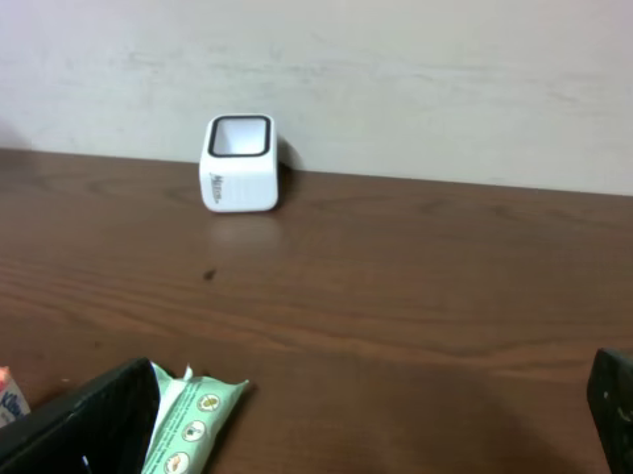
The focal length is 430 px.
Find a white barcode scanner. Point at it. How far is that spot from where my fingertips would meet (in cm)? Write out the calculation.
Where the fingertips would meet: pixel (364, 392), depth ≈ 9.5 cm
White barcode scanner: pixel (239, 159), depth ≈ 49.0 cm
Forward = object depth − fingertip depth = 49.0 − 9.5 = 39.5 cm
Right of the fingertips ≈ -14.4 cm
Down from the fingertips ≈ -12.1 cm
Total distance = √(forward² + right² + down²) = √(39.5² + (-14.4)² + (-12.1)²) = 43.7 cm
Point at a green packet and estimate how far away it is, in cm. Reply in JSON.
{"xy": [198, 399], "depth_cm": 25.5}
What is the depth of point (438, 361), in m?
0.321
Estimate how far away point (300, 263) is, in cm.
42.7
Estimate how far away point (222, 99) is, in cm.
59.7
